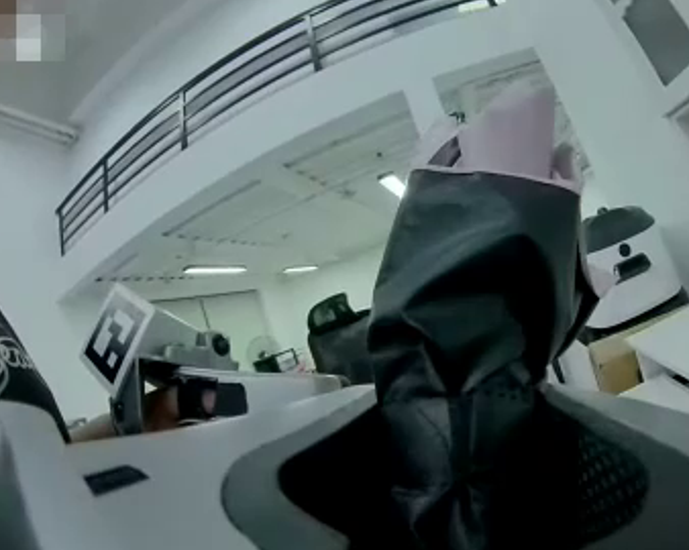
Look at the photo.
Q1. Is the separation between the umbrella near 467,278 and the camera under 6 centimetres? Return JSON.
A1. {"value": false}

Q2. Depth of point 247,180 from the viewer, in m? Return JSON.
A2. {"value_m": 2.751}

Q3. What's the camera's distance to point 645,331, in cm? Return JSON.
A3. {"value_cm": 51.2}

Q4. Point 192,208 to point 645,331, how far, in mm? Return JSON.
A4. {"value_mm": 3352}

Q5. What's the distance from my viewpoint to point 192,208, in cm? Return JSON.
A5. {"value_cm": 296.1}

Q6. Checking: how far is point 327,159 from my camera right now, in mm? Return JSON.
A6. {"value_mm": 3130}

